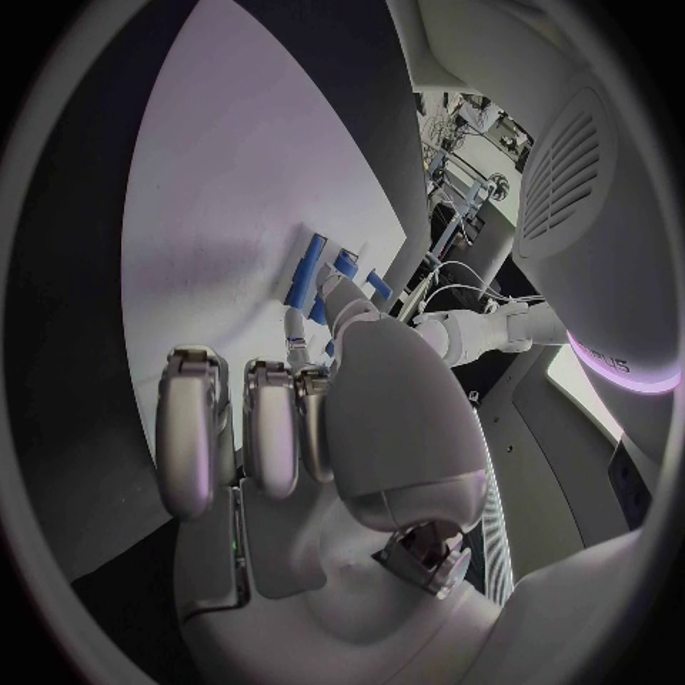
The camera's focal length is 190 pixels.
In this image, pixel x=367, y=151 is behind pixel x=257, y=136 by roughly 6.6 centimeters.
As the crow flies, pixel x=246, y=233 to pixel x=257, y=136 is 4.6 centimeters.
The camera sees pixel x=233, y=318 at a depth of 13.4 centimeters.
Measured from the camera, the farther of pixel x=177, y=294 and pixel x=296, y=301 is pixel x=296, y=301.
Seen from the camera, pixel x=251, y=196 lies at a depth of 9.0 centimeters.
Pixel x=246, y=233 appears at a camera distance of 10.2 centimeters.
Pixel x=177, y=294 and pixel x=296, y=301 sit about 9.0 centimeters from each other.
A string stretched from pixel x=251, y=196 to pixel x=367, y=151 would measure 11.0 centimeters.
